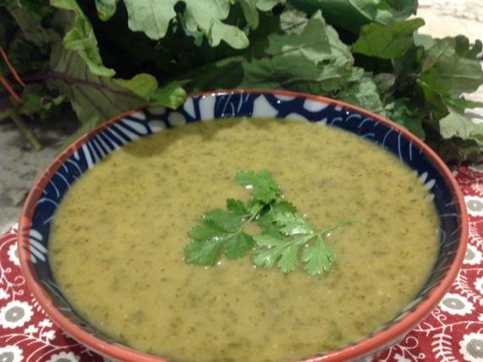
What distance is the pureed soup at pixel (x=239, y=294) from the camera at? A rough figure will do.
Looks like 29 cm.

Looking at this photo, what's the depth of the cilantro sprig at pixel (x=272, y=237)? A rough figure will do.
Around 31 cm.

